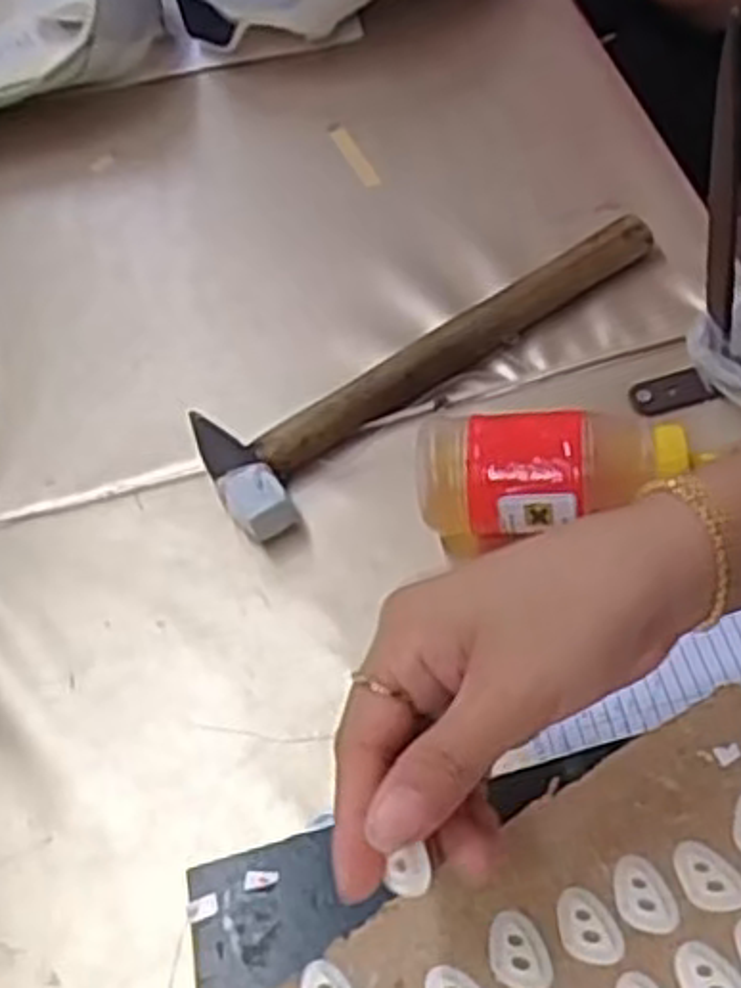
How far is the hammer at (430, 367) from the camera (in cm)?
54.7
